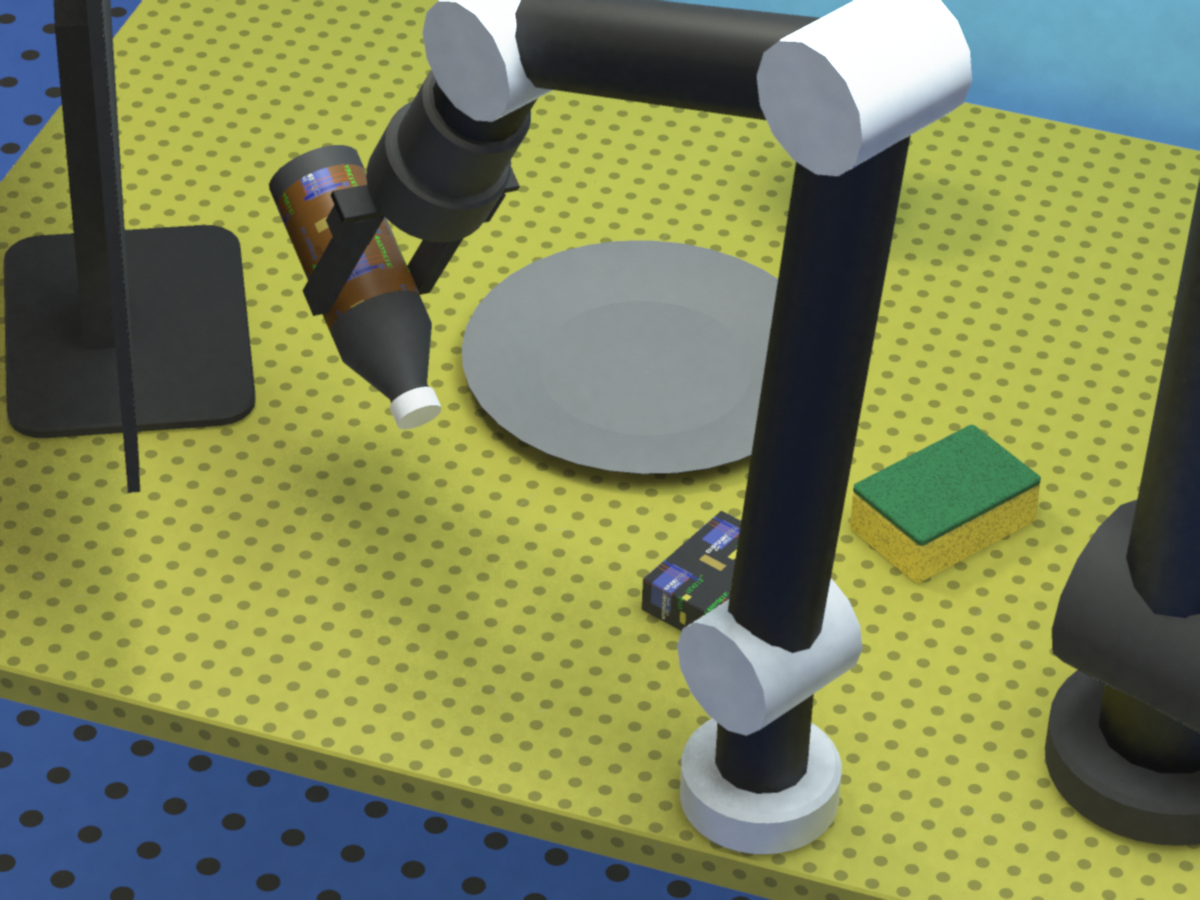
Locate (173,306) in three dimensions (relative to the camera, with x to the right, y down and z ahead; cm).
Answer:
(-30.2, -10.2, 258.0)

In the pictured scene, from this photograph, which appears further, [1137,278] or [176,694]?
[1137,278]

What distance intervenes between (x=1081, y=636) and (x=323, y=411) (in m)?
0.602

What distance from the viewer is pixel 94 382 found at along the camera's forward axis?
251.5 cm

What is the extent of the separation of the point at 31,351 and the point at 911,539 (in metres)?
0.634

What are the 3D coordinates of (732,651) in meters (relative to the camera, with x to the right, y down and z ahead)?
(0.077, 0.117, 2.112)

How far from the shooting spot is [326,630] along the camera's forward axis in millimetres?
2346

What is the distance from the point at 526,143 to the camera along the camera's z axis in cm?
275.5

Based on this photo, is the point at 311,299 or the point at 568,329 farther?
the point at 568,329

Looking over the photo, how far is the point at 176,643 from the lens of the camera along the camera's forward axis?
233.4 cm

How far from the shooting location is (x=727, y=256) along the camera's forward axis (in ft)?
8.616

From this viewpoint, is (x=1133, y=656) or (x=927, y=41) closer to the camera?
(x=927, y=41)

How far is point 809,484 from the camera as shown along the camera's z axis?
6.631 feet

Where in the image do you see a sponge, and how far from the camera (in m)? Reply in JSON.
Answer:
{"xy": [944, 503], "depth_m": 2.393}

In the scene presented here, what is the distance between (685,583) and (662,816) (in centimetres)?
18.2

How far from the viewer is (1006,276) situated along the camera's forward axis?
8.671 feet

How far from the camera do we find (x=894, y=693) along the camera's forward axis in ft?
7.590

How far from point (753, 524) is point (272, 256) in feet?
2.269

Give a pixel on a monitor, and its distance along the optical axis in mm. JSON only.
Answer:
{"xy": [164, 284], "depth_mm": 2599}
